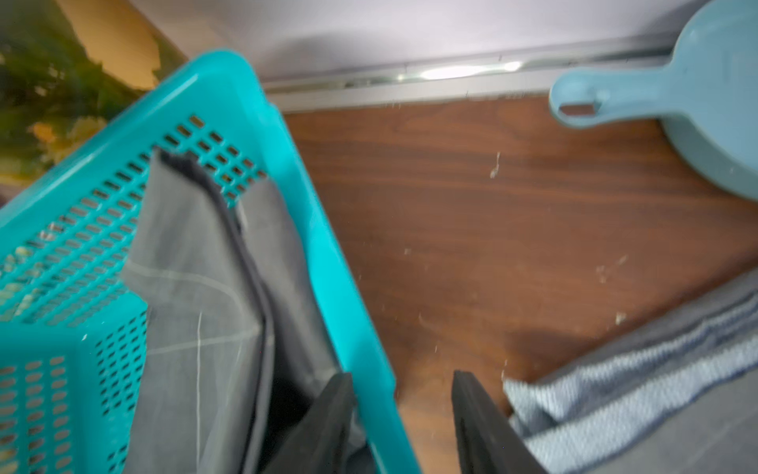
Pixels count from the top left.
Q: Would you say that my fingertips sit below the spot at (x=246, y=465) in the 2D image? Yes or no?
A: No.
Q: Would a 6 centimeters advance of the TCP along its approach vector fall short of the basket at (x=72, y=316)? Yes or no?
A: Yes
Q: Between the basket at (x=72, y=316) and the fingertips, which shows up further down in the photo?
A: The fingertips are further down in the photo.
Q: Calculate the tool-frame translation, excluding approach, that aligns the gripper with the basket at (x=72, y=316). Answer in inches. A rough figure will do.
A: Aligning the claw with the basket at (x=72, y=316) in the end effector's frame takes 11 inches to the left and 3 inches down.
